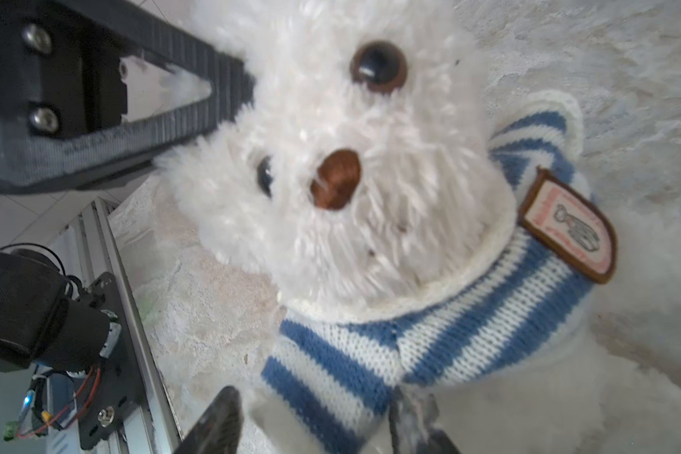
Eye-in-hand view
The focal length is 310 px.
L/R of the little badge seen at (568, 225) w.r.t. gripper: Right
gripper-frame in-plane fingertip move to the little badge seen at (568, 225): 90 mm to the right / 40 mm up
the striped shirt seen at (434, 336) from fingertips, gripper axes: 40 mm to the right / 16 mm up / 10 mm forward
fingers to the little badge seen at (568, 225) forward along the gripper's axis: 32 mm
